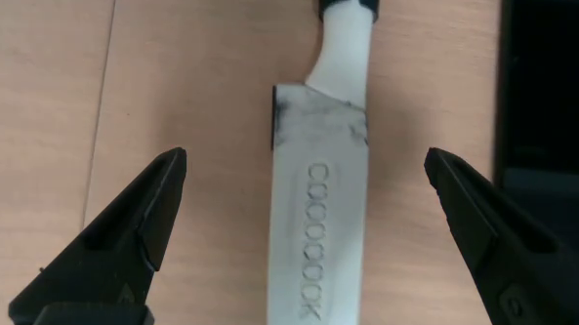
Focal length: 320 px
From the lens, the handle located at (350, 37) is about 15.0 centimetres away.
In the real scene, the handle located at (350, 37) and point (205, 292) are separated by 13.8 centimetres, point to point.
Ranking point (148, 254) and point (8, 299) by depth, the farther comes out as point (8, 299).
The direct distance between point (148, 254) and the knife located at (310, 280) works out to 7.6 centimetres.
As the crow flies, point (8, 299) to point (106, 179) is 7.1 centimetres.
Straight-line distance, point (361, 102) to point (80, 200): 14.3 centimetres.
